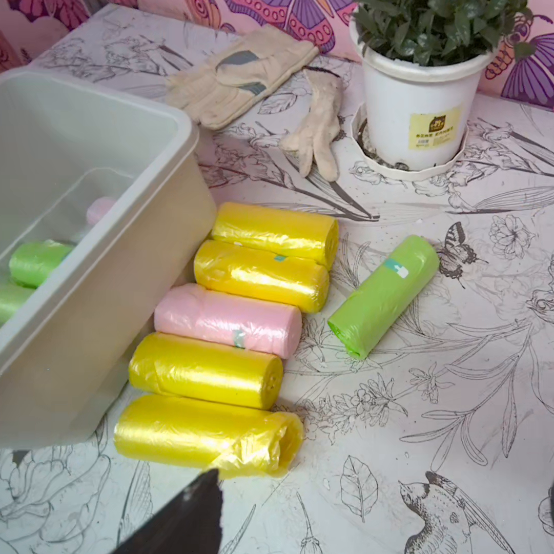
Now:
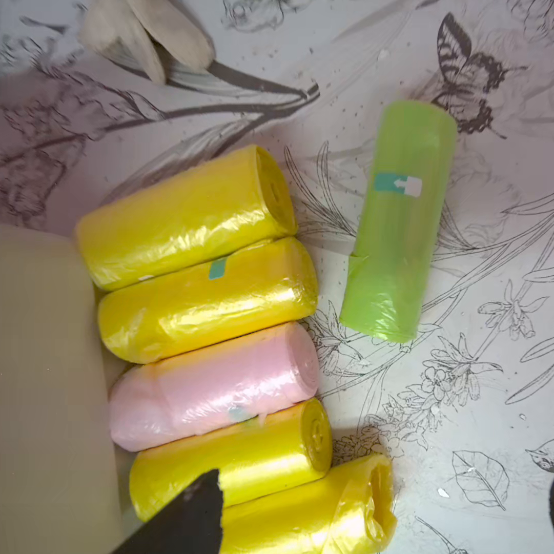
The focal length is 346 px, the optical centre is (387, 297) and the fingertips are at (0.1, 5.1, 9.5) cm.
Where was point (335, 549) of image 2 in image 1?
[237, 451]
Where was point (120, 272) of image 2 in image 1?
[228, 233]
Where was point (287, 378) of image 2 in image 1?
[278, 334]
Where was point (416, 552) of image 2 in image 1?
[282, 523]
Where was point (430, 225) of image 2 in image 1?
[403, 298]
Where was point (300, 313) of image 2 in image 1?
[307, 305]
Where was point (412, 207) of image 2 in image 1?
[397, 282]
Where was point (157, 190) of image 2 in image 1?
[274, 210]
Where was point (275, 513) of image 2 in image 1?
[214, 415]
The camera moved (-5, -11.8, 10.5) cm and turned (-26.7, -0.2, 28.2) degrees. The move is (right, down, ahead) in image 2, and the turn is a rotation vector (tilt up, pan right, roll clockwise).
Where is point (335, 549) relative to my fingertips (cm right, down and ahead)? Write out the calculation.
In image 1: (237, 451)
Lens distortion: small
Without the rotation = (237, 451) rotated by (26.7, 0.2, -28.2) degrees = (300, 331)
Shift in y = 331 - 549 = -218 px
Pixels from centre = 331 - 297 = 34 px
Depth = (focal length * move down - pixels from centre * move ahead) / shift = (346 * (-11.8) - 34 * 10.5) / (-218) = (-4082.8 - 357) / (-218) = -4439.8 / (-218) = 20.4 cm
Right of the camera ~ -3.0 cm
Down from the camera ~ 13.9 cm
From the fingertips = (right, down, depth) - fingertips = (-3.0, 13.9, 20.4) - (0.1, 5.1, 9.5) = (-3.1, 8.8, 10.9) cm
Between the fingers? no
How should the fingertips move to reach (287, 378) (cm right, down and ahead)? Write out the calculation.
In image 1: (278, 334)
Lens distortion: small
Without the rotation = (278, 334) rotated by (26.7, 0.2, -28.2) degrees = (268, 224)
Shift in y = 224 - 378 = -154 px
Pixels from centre = 224 - 297 = -73 px
Depth = (focal length * move down - pixels from centre * move ahead) / shift = (346 * (-11.8) - (-73) * 10.5) / (-154) = (-4082.8 - (-766.5)) / (-154) = -3316.3 / (-154) = 21.5 cm
Right of the camera ~ -6.2 cm
Down from the camera ~ 4.7 cm
From the fingertips = (right, down, depth) - fingertips = (-6.2, 4.7, 21.5) - (0.1, 5.1, 9.5) = (-6.3, -0.4, 12.0) cm
Between the fingers? no
